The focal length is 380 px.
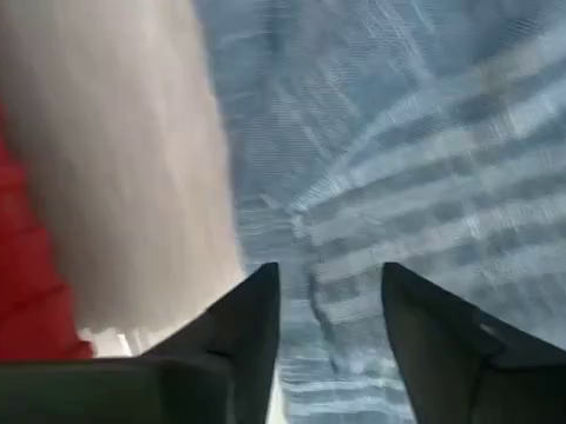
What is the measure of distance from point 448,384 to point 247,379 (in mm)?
37

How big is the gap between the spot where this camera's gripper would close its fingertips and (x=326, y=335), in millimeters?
83

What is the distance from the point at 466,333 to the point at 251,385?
0.04 m

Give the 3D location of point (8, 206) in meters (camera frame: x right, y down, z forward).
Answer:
(-0.132, -0.003, 0.187)

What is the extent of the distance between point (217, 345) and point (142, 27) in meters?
0.17

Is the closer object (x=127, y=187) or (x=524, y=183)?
(x=524, y=183)

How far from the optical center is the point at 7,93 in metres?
0.21

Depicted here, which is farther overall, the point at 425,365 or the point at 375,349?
the point at 375,349

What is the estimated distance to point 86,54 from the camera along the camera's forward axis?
0.19 meters

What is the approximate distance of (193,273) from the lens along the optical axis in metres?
0.22

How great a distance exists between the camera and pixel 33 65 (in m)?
0.20

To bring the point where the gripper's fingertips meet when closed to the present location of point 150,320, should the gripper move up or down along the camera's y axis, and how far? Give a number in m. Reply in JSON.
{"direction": "down", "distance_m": 0.048}

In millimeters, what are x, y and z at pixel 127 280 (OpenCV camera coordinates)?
(-95, 42, 235)

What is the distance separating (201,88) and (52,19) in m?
0.09

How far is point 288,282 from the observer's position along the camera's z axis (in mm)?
185

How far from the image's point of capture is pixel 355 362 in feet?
0.60

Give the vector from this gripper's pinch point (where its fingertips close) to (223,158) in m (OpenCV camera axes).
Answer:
(-0.042, -0.047, 0.080)

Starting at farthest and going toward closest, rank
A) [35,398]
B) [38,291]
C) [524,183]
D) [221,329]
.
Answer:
[38,291] → [524,183] → [221,329] → [35,398]

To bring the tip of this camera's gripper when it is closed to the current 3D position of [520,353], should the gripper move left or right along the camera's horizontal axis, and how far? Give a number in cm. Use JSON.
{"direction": "right", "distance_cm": 2.3}

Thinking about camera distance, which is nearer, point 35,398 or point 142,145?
point 35,398

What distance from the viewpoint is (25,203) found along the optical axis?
0.655 ft

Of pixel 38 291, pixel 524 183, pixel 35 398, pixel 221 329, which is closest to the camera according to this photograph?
pixel 35 398

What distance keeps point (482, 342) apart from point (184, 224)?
6.73 inches

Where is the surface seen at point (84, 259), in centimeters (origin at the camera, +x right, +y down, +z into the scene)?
(-12.4, 3.0, 24.1)

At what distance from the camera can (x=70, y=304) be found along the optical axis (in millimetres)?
209

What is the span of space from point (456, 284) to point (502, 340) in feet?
0.34

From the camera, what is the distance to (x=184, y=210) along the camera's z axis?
0.673 ft
